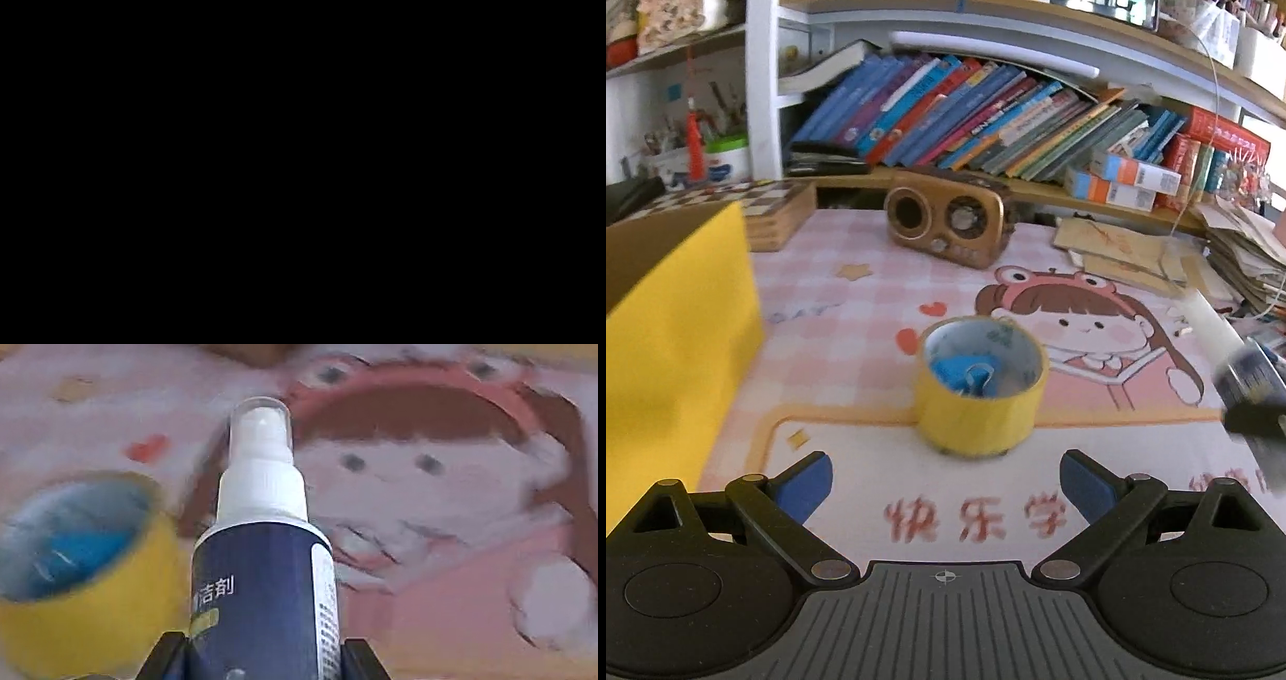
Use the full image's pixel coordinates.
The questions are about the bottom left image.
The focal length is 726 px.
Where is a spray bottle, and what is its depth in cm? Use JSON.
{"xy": [262, 662], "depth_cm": 12.1}
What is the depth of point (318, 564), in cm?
14.0
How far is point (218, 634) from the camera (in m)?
0.13
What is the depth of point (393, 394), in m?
0.38
